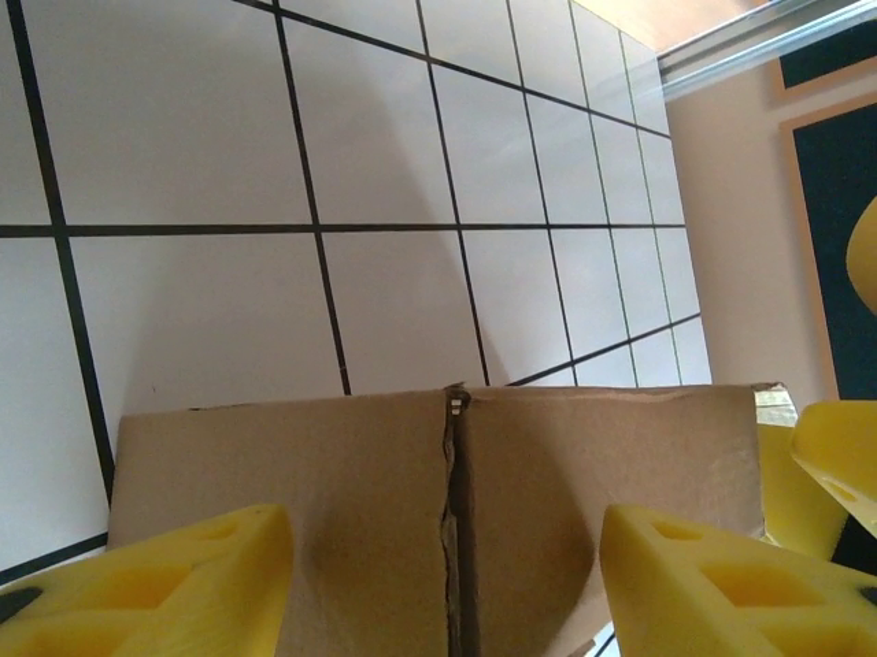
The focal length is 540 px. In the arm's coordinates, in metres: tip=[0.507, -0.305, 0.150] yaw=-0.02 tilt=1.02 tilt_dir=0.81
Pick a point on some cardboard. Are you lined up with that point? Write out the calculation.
Cardboard: at (446, 507)
Going straight down, the gripper lands at: (444, 528)
Offset right in the picture ~ -0.013 m
Offset up in the picture ~ 0.005 m
Picture right, in the arm's axes = (cos(yaw), sin(yaw)) = (cos(-0.02), sin(-0.02)) = (1.000, -0.020)
Picture up, in the arm's axes = (-sin(yaw), cos(yaw)) = (0.020, 1.000)
Move = offset right * picture right + offset up * picture up = -0.013 * (1.000, -0.020) + 0.005 * (0.020, 1.000) = (-0.013, 0.005) m
Goal = tip + move = (0.507, -0.305) + (-0.013, 0.005) = (0.494, -0.300) m
Distance to move = sqrt((-0.013)**2 + 0.005**2) = 0.014 m
Lined up (within 0.02 m)? 0.014 < 0.02, so yes
